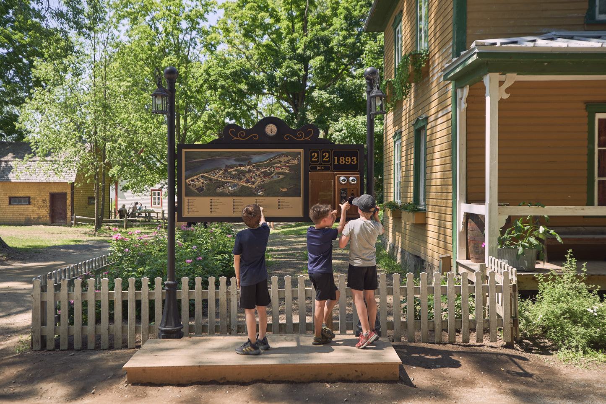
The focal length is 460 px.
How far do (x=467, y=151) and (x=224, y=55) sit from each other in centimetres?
2367

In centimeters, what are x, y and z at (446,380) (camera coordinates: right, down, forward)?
(136, 170, 440)

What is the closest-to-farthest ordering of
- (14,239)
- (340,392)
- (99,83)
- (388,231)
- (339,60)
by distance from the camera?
(340,392) → (388,231) → (14,239) → (99,83) → (339,60)

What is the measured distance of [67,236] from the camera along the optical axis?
22.4m

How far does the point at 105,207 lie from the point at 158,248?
1237 inches

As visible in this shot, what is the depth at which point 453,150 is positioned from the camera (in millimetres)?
8055

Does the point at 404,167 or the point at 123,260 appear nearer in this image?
the point at 123,260

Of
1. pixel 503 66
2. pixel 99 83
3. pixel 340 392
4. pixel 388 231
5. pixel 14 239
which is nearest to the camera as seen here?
pixel 340 392

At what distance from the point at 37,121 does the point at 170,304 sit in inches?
924

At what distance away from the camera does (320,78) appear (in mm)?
28672

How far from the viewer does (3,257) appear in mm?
13461

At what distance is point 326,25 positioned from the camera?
97.1ft

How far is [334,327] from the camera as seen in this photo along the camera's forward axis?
18.0 ft

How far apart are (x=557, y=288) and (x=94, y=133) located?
2396 centimetres

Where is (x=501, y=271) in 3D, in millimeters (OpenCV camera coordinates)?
(2441, 859, 5699)

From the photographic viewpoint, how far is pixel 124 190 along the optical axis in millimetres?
28094

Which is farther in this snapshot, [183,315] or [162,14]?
[162,14]

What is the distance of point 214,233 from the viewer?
11125 millimetres

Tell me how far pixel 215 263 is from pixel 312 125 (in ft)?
11.5

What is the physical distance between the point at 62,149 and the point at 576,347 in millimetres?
25037

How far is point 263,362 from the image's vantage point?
432 centimetres

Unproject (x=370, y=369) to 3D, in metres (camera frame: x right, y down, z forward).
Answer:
(0.63, 1.56, 4.31)

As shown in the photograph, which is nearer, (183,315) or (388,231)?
(183,315)
